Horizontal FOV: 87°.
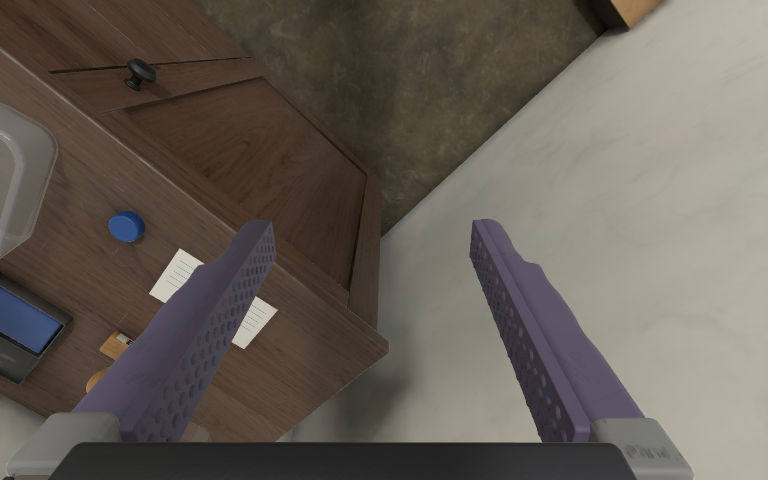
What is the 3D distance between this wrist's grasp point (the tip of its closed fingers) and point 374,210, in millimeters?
737

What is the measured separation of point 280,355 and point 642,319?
16.34 inches

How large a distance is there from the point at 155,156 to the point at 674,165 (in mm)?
646

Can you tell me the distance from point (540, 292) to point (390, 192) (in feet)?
3.711

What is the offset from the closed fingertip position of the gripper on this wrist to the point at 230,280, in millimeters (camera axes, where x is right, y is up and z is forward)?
(-42, -13, -46)

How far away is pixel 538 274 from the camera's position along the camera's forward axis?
4.84 inches

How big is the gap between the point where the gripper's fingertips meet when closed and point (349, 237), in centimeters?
54.8

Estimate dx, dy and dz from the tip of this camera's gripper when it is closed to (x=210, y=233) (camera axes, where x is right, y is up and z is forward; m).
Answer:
(-0.182, 0.006, 0.268)

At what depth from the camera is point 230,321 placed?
121mm

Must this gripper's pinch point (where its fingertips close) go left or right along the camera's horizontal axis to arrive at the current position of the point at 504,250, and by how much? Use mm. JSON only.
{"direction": "right", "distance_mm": 46}

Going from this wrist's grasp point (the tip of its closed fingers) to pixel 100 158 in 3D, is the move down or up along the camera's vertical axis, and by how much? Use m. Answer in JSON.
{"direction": "up", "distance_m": 0.080}

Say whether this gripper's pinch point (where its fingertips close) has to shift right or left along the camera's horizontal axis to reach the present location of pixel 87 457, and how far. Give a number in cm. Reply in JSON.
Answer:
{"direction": "left", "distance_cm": 3.8}

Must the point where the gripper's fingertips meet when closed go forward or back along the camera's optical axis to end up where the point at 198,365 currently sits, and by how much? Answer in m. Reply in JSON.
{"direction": "back", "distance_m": 0.067}

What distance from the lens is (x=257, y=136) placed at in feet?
2.343

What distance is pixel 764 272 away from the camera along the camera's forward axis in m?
0.368

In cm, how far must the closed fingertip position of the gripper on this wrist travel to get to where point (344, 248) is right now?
50.1

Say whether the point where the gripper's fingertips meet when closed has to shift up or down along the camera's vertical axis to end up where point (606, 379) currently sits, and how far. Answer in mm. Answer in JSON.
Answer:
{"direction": "down", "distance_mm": 30}

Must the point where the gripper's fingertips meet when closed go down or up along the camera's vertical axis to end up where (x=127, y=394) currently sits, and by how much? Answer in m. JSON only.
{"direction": "down", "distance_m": 0.032}

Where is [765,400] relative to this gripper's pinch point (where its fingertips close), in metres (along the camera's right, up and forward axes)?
(0.294, -0.122, 0.139)

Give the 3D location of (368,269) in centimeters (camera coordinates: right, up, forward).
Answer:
(-2.5, -4.8, 65.9)
